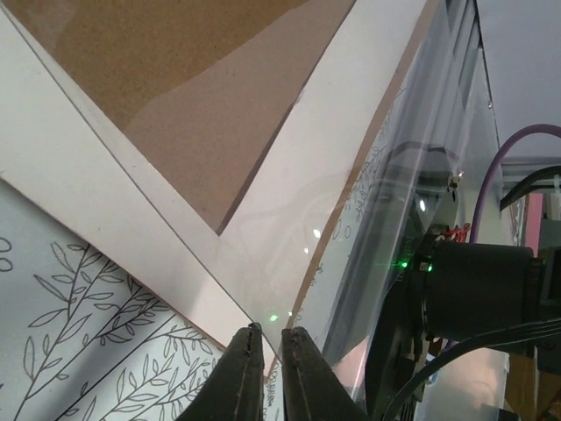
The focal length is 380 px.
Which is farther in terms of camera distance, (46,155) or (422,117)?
(422,117)

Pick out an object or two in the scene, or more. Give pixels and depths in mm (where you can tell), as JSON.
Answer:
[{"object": "white mat", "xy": [23, 140], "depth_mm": 71}, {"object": "thin clear sheet", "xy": [325, 219]}]

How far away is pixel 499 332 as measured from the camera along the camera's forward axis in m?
0.195

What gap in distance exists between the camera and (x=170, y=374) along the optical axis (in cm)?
10.7

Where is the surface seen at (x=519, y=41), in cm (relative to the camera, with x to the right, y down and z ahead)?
(25.4, -18.0, 41.0)

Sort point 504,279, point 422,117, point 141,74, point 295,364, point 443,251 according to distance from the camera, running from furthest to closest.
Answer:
point 422,117
point 443,251
point 504,279
point 141,74
point 295,364

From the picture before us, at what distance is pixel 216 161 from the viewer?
11.4 cm

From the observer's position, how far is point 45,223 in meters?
0.079

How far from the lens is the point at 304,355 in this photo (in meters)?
0.074

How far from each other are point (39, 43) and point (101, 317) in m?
0.062

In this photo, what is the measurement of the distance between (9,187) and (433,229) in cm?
26.9

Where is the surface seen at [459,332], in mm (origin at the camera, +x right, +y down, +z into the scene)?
(102, 70, 219)

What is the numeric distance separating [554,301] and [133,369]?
189 mm

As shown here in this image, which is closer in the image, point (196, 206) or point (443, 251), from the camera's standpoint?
point (196, 206)

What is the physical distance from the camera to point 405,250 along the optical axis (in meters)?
0.241

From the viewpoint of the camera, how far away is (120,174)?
87 millimetres

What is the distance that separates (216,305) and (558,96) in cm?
50.2

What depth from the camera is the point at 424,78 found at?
0.271 m
